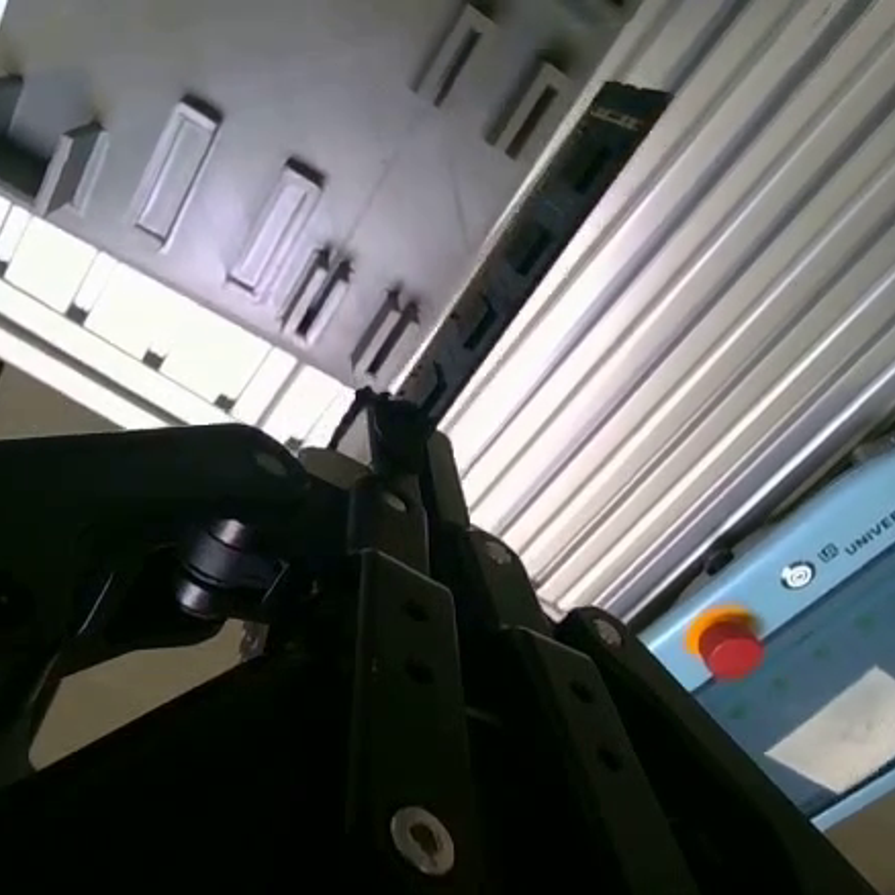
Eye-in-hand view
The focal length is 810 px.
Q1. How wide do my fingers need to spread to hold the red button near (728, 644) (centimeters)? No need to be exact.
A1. Approx. 3 cm

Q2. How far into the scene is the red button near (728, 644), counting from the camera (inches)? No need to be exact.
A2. Approx. 16 in

